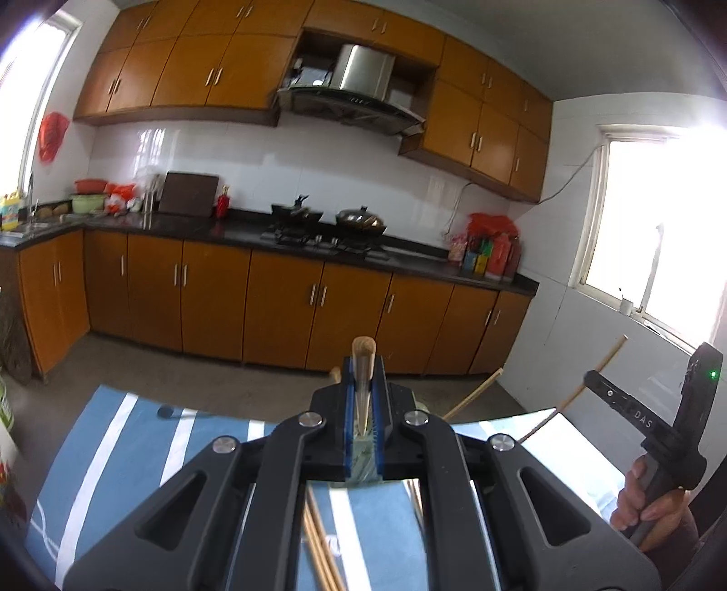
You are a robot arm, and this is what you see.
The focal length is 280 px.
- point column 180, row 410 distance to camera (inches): 16
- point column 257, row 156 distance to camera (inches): 65
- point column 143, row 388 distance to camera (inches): 43
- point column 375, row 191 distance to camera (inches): 76
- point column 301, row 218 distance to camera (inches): 58
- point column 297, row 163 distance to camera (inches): 69
